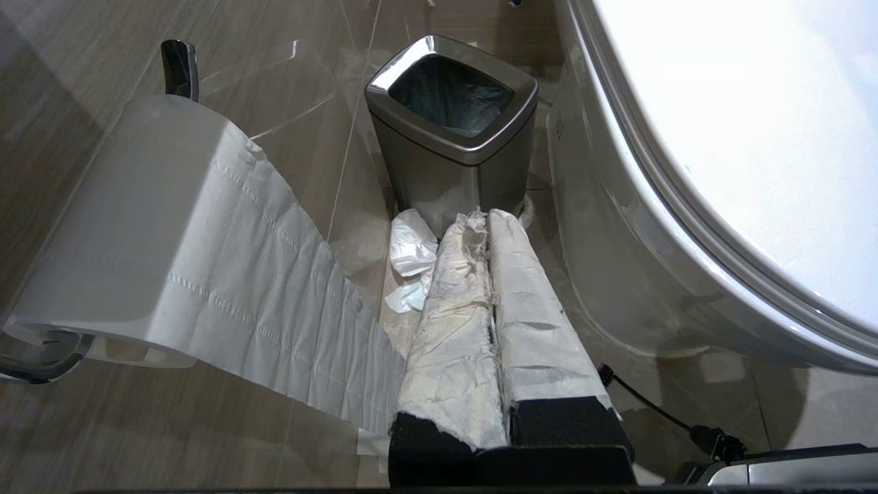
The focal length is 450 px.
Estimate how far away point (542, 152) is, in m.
1.017
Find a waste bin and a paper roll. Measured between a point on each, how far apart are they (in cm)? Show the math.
Waste bin: pixel (449, 97), depth ≈ 77.0 cm
Paper roll: pixel (187, 269), depth ≈ 18.1 cm
Gap across the image ≈ 28.7 cm
Depth gap = 77.0 − 18.1 = 58.9 cm
Total distance = √(gap across the image² + depth gap²) = √(28.7² + 58.9²) = 65.5 cm
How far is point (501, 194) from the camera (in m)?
0.756
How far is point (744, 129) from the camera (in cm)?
38.1
